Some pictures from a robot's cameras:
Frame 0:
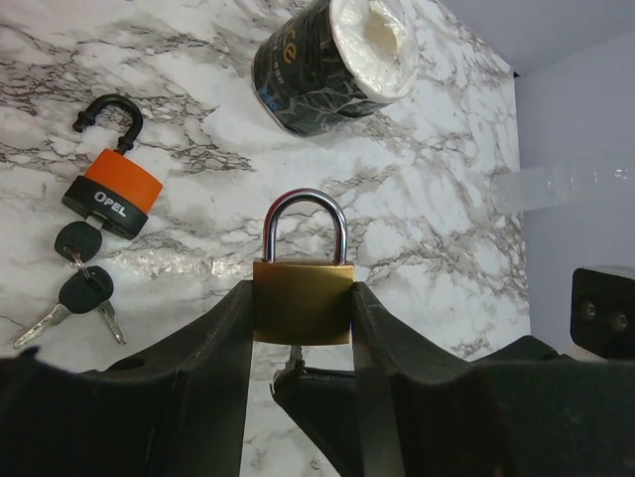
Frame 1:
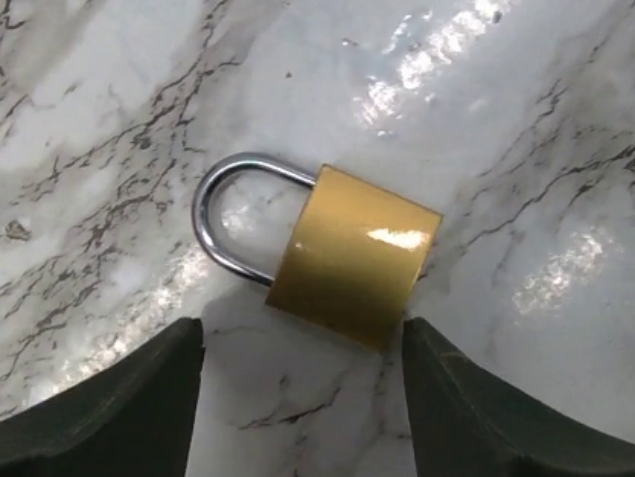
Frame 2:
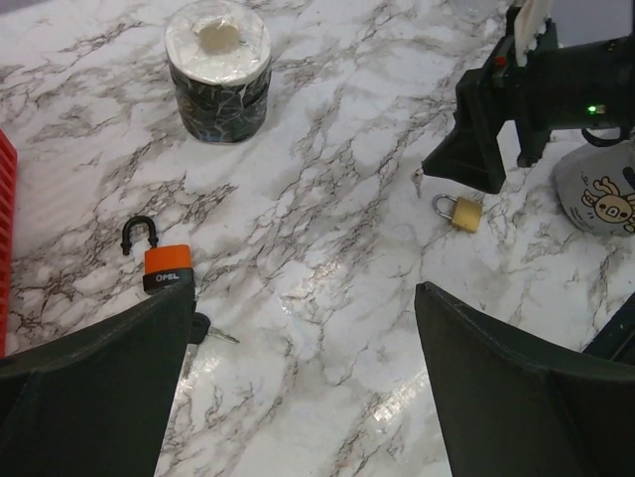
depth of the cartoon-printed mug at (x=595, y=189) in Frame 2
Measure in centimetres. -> 43.6
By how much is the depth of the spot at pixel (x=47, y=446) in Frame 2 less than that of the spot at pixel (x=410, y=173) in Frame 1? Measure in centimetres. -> 7.9
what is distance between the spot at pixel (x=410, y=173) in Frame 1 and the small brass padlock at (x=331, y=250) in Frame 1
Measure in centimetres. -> 3.0
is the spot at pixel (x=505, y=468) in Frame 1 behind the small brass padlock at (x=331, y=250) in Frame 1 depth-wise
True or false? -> False
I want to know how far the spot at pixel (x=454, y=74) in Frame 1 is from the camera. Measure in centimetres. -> 14.7
